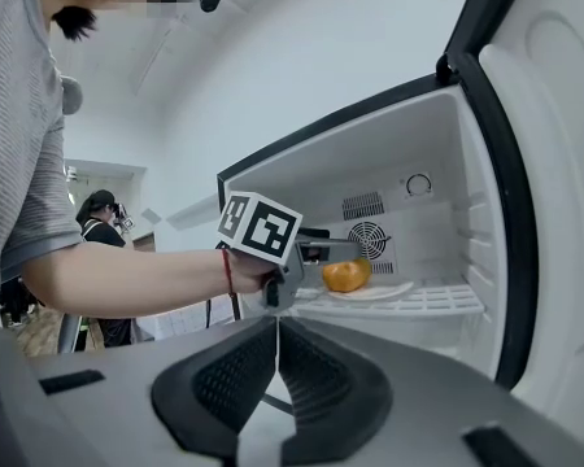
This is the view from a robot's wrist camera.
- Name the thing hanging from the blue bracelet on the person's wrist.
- The bracelet is red, with nothing clearly hanging.
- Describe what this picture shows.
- A person's arm reaches into an open fridge with a hand-held gripper bearing a black-and-white marker cube, near a round orange item on a white plate, while another person in a black cap stands in the background.
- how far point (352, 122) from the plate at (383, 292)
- approx. 0.247 m
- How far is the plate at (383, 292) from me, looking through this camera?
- approx. 0.290 m
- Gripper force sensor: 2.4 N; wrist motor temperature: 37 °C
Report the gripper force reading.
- The gripper force reading is 2.4 N.
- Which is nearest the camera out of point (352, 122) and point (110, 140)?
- point (352, 122)
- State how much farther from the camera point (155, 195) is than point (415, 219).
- approx. 1.788 m
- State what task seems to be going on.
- Someone seems to be using a hand-held gripper to place or pick up an orange item in a small fridge.
